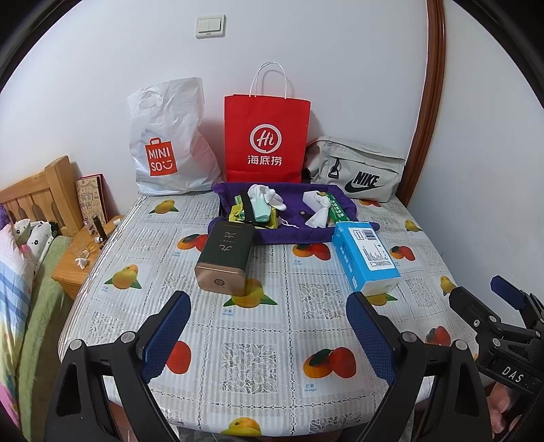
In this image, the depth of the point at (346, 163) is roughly 0.57m.
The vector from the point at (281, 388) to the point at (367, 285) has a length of 0.22m.
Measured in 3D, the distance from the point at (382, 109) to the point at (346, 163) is 0.30m.
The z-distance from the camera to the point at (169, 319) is 0.08m.
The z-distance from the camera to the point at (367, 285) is 0.32m.
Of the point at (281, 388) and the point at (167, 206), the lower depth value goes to the point at (281, 388).
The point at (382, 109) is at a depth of 0.57m.
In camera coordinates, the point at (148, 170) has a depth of 0.48m.
